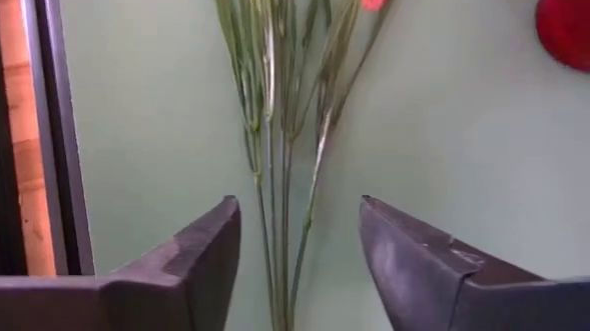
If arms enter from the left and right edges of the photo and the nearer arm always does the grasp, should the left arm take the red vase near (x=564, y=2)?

no

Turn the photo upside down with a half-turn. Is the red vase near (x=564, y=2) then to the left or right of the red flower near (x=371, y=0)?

left

